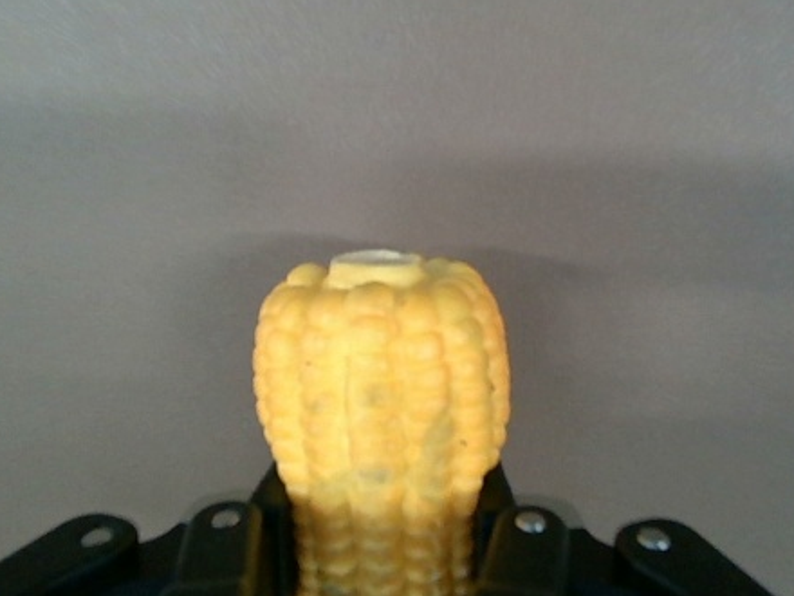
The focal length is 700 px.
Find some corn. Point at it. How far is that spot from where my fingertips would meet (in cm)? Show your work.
Where the fingertips would meet: at (397, 466), depth ≈ 16.4 cm
Corn: at (379, 349), depth ≈ 11.7 cm
Forward = object depth - fingertip depth = 11.7 - 16.4 = -4.7 cm
Right of the fingertips ≈ 0.0 cm
Down from the fingertips ≈ -3.7 cm
Total distance = sqrt(forward^2 + right^2 + down^2) = sqrt((-4.7)^2 + 0.0^2 + (-3.7)^2) = 6.0 cm
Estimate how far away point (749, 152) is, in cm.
16.6
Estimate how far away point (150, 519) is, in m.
0.185
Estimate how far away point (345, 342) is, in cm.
11.7
